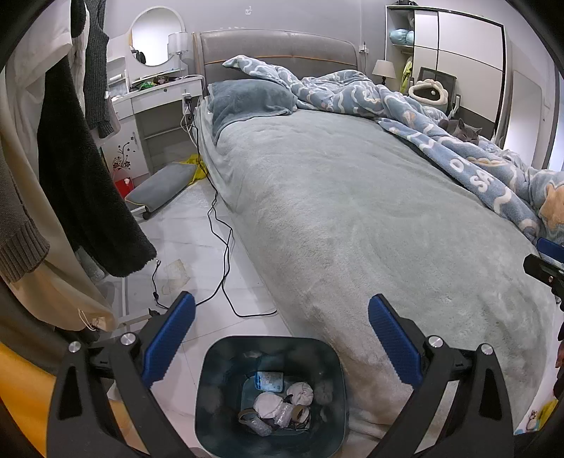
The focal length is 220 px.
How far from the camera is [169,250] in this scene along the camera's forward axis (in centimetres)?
85.6

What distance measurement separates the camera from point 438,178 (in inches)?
15.68

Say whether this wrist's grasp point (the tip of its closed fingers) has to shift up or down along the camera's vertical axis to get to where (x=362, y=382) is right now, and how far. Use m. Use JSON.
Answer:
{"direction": "down", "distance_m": 0.166}

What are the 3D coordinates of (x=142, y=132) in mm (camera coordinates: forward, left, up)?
(1200, 982, 720)

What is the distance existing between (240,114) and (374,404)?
1.009 meters

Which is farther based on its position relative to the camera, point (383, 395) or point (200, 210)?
point (200, 210)

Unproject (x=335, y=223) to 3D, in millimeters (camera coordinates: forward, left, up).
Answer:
(315, -82, 15)

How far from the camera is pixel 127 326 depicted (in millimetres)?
571

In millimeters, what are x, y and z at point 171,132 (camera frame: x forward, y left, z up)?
(1405, 850, 781)

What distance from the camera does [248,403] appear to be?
425mm

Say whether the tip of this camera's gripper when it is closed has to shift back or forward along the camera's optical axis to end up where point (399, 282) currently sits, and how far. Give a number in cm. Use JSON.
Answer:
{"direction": "forward", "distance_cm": 9.3}

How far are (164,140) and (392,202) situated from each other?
5.539ft

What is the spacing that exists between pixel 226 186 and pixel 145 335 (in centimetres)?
74.7

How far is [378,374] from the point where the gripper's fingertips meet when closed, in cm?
19.0

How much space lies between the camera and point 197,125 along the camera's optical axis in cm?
114.1

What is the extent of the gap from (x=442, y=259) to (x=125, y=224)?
55.1cm

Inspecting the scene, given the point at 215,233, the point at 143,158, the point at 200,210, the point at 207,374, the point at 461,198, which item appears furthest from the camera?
the point at 143,158

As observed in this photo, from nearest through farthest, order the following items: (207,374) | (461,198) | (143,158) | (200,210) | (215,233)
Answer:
(207,374)
(461,198)
(215,233)
(200,210)
(143,158)

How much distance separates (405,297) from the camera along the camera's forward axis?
209mm

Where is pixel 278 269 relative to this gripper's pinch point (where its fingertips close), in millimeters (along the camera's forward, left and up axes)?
(304, 4, -39)

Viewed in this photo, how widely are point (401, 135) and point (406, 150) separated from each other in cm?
9.7

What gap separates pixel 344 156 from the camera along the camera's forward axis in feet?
1.563

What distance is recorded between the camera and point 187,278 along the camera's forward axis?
0.748m

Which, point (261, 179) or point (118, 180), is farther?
point (118, 180)

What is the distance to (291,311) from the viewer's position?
16.63 inches

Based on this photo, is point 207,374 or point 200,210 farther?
point 200,210

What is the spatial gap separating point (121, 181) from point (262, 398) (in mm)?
1396
